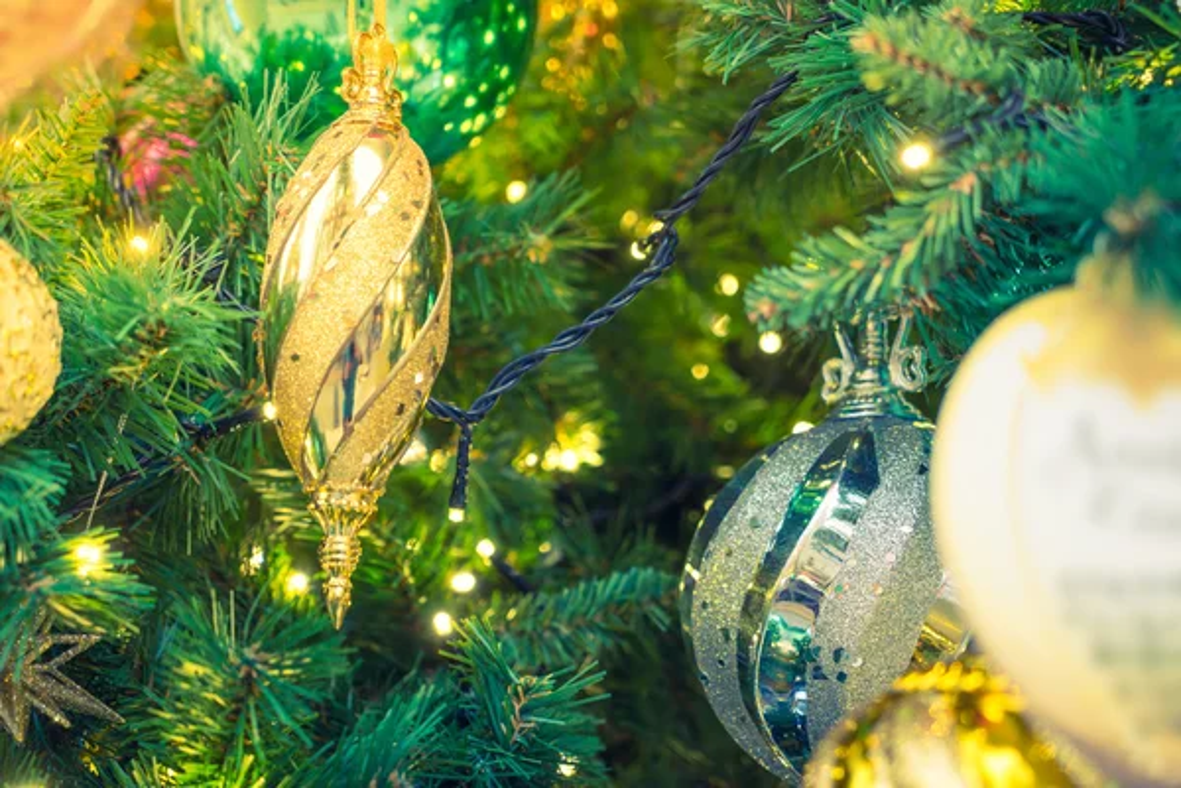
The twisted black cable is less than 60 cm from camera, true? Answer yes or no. yes
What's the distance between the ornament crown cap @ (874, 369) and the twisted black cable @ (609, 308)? 6.9 cm
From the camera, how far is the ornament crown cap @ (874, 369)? 44.2 cm
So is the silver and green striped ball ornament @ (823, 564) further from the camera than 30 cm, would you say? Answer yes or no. yes
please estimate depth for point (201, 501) 45.8 cm
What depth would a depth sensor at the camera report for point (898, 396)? 44.2 cm
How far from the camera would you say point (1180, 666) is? 30.9 cm
